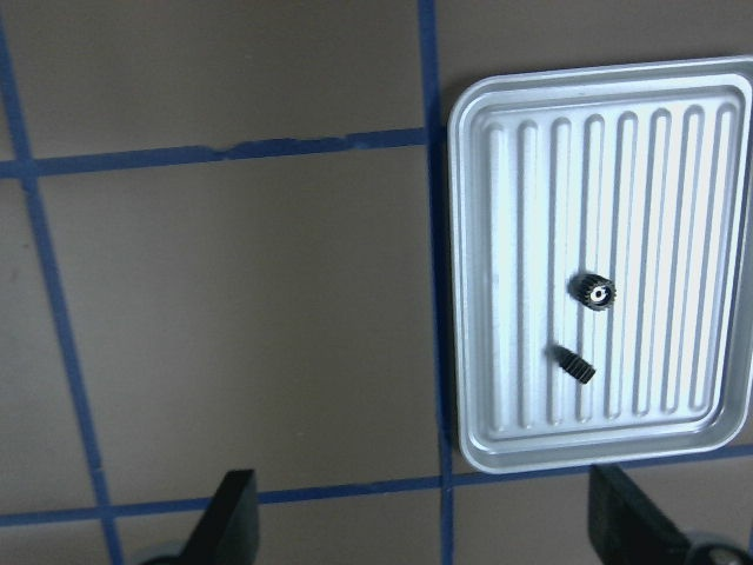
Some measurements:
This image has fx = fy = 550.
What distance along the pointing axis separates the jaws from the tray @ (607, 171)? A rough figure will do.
0.19 m
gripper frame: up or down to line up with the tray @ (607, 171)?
up
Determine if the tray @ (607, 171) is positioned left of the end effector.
no
